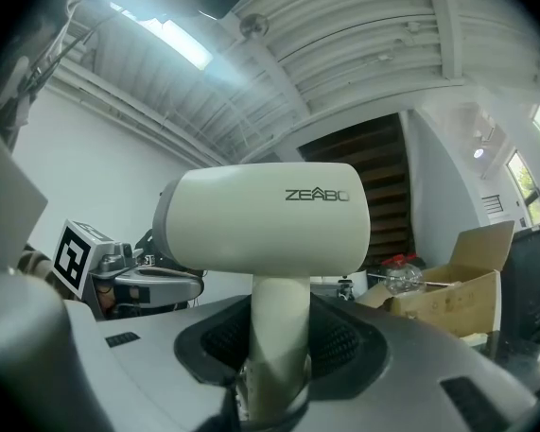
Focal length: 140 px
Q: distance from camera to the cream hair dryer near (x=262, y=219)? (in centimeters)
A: 7.3 centimeters
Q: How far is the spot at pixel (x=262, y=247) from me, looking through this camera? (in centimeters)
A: 7.5 centimeters
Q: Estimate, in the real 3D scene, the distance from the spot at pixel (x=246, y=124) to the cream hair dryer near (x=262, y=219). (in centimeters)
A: 199.6 centimeters
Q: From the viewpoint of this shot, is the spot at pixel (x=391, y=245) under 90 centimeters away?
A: No
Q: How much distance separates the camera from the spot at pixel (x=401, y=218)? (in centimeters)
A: 167.2 centimeters
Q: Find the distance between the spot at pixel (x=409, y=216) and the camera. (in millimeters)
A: 1525 millimeters
